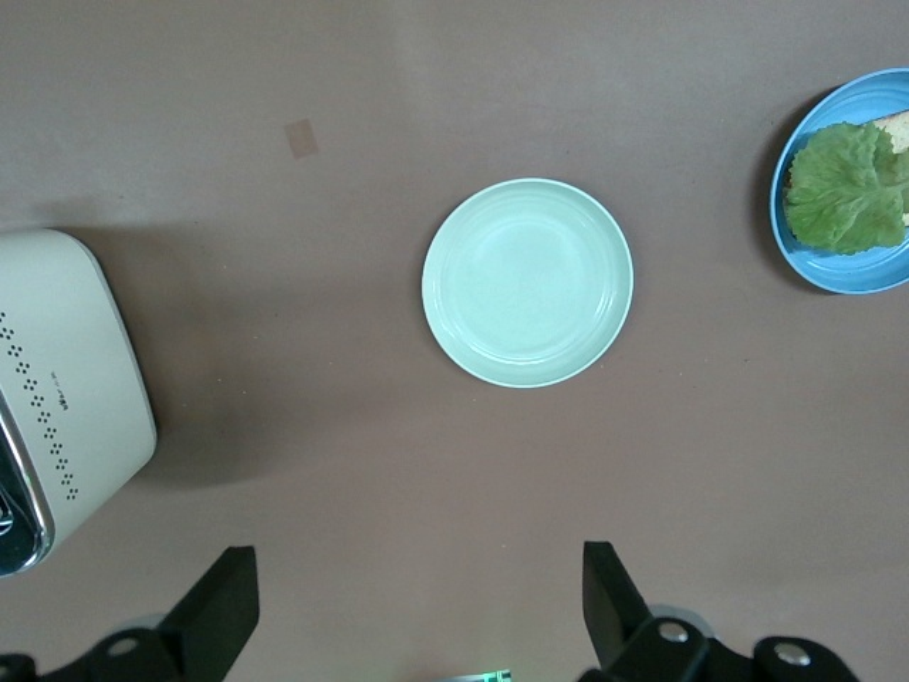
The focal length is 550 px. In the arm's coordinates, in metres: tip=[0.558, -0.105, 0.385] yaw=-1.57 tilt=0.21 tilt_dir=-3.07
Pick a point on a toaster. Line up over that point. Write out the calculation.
Toaster: at (77, 425)
Going straight down, the gripper lands at: (441, 294)
Gap right in the image ≈ -0.293 m
Gap up in the image ≈ -0.078 m
Image right, in the arm's axes = (cos(yaw), sin(yaw)) = (cos(-1.57), sin(-1.57)) = (0.001, -1.000)
Image up, in the arm's axes = (-sin(yaw), cos(yaw)) = (1.000, 0.001)
Move = gap right * image right + gap up * image up = -0.293 * (0.001, -1.000) + (-0.078) * (1.000, 0.001) = (-0.078, 0.293) m
Goal = tip + move = (0.558, -0.105) + (-0.078, 0.293) = (0.480, 0.188) m
Length of the move = sqrt((-0.078)^2 + 0.293^2) = 0.303 m
Already lined up (within 0.02 m)? 0.303 >= 0.02, so no
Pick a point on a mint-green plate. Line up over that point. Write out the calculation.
Mint-green plate: at (529, 273)
Going straight down, the gripper lands at: (441, 294)
Gap right in the image ≈ 0.084 m
Gap up in the image ≈ 0.017 m
Image right, in the arm's axes = (cos(yaw), sin(yaw)) = (cos(-1.57), sin(-1.57)) = (0.001, -1.000)
Image up, in the arm's axes = (-sin(yaw), cos(yaw)) = (1.000, 0.001)
Move = gap right * image right + gap up * image up = 0.084 * (0.001, -1.000) + 0.017 * (1.000, 0.001) = (0.017, -0.084) m
Goal = tip + move = (0.558, -0.105) + (0.017, -0.084) = (0.575, -0.189) m
Length of the move = sqrt(0.017^2 + (-0.084)^2) = 0.086 m
Already lined up (within 0.02 m)? 0.086 >= 0.02, so no
